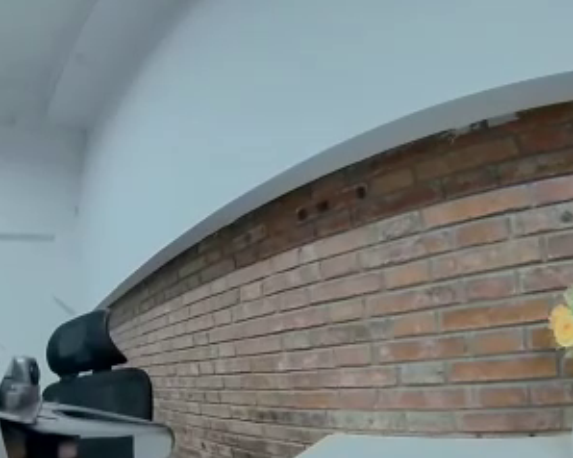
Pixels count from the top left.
Measure the straight-line distance from the point at (285, 145) to the point at (239, 85). Report lengths in cm.
The distance is about 36.8cm.

Which is closer to the camera if you compare the point at (304, 389) and the point at (458, 387)?
The point at (458, 387) is closest.

Judge whether the point at (479, 239) lies more than 70cm away from the camera.
No

From the camera, how far is the point at (306, 253) in cm?
It's about 85.3cm away.

Is the distance from the camera to the point at (312, 364) smaller than the distance from the camera to the point at (239, 85)?
Yes

is the point at (285, 145) closer than 32cm to the camera
No

